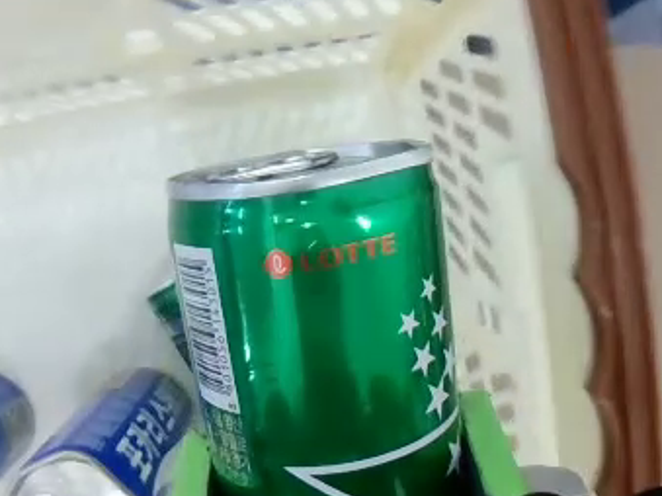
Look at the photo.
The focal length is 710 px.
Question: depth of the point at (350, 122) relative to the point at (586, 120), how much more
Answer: That's about 0.193 meters.

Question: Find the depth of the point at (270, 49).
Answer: 0.281 meters.

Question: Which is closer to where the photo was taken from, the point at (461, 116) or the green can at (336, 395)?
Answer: Closer: the green can at (336, 395)

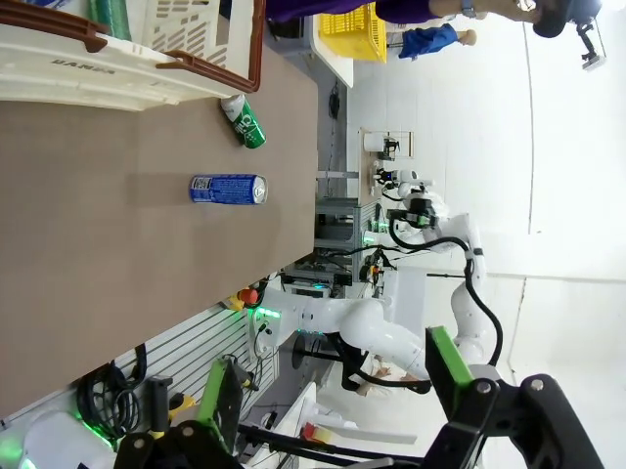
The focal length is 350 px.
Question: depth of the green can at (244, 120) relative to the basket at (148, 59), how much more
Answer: That's about 0.438 meters.

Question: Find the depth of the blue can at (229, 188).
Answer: 0.569 meters.

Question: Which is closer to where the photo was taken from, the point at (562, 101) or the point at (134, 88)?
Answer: Closer: the point at (134, 88)

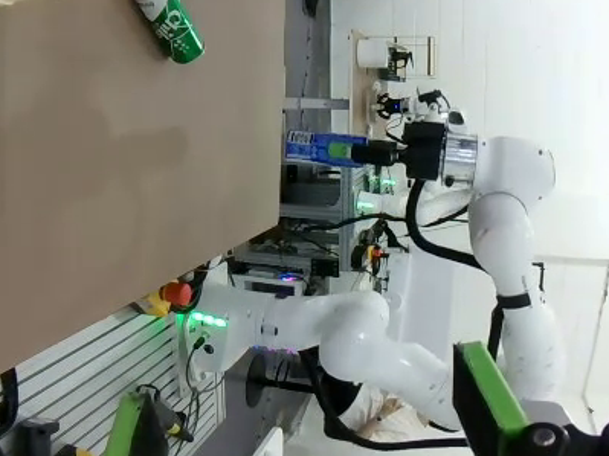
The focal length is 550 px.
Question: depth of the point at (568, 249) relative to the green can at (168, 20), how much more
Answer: That's about 3.339 meters.

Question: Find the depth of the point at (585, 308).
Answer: 4.024 meters.

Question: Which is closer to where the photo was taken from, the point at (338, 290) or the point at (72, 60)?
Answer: Closer: the point at (72, 60)

